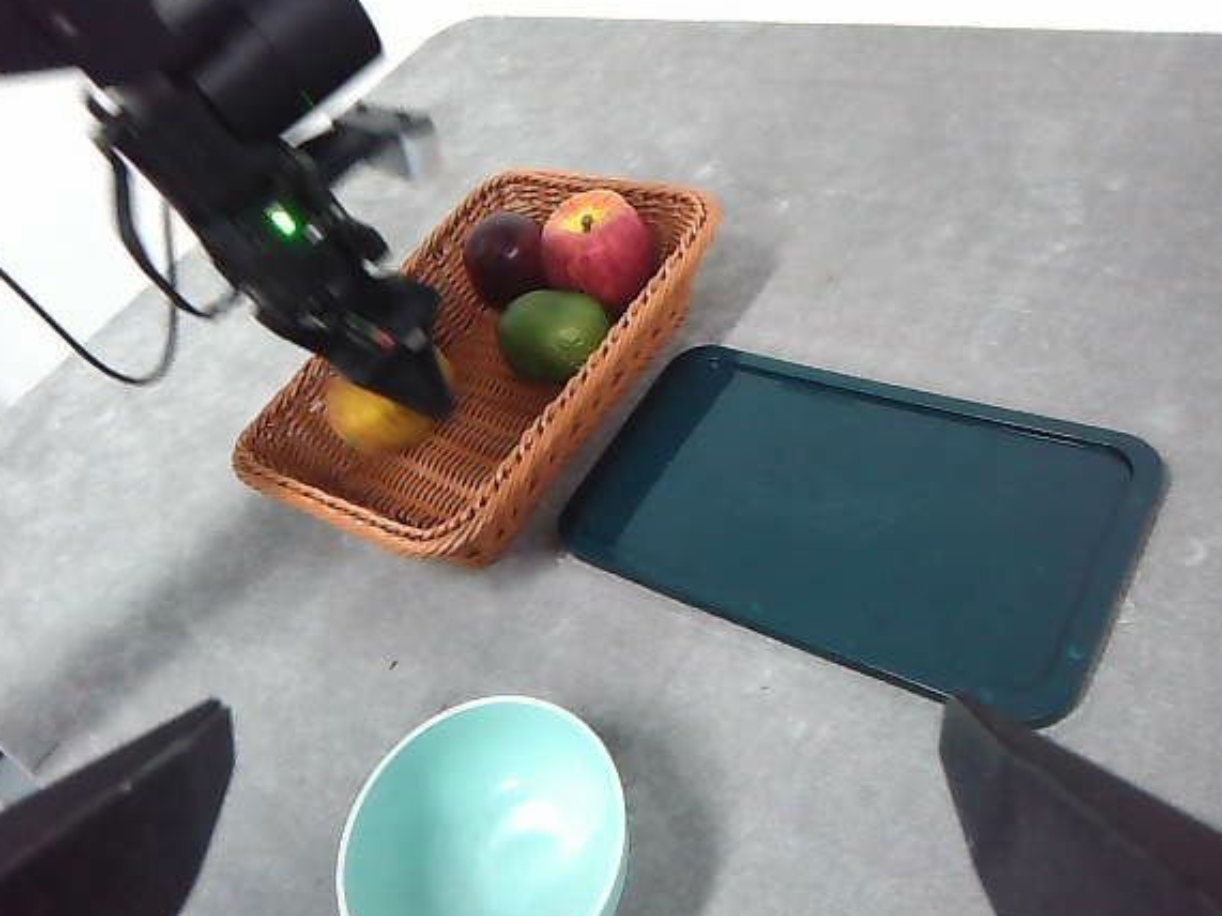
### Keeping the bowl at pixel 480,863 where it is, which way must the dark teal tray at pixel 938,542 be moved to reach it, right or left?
Left

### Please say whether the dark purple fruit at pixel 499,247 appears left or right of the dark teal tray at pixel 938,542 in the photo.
Left

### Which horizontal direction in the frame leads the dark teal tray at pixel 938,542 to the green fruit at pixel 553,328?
Left

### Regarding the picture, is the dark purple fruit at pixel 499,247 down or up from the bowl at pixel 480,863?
Up

